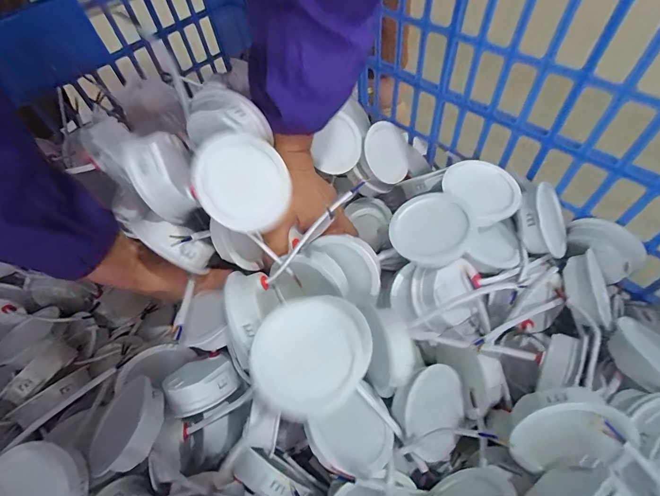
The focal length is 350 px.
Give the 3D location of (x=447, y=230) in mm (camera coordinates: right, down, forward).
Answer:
(100, -15, 293)

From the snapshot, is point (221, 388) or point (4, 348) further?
point (4, 348)

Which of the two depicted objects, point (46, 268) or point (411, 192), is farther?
point (411, 192)

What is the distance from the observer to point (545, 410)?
221mm

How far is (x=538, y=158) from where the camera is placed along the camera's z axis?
33.5 cm

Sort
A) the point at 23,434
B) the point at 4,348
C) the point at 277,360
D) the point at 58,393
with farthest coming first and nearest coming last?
the point at 4,348 > the point at 58,393 > the point at 23,434 > the point at 277,360

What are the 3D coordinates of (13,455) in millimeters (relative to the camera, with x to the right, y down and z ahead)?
(-227, 149, 249)

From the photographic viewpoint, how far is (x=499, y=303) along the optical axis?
1.081 feet

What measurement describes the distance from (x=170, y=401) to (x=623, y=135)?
0.424 m

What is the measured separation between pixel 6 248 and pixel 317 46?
272 mm

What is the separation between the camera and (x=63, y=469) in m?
0.240

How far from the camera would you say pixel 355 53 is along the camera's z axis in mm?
265

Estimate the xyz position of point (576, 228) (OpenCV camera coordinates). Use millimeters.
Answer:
(244, -19, 343)

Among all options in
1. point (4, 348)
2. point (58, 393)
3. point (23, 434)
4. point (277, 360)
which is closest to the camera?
point (277, 360)

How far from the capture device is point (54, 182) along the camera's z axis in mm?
270

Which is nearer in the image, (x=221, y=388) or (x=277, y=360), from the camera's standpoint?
(x=277, y=360)

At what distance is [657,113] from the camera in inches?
9.57

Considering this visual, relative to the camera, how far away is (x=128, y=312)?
390 millimetres

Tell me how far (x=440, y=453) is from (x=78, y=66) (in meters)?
0.582

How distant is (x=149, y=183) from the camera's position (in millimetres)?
247

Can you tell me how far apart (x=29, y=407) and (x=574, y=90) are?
21.00 inches

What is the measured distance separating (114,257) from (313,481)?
10.35 inches

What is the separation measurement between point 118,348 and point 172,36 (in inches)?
17.56
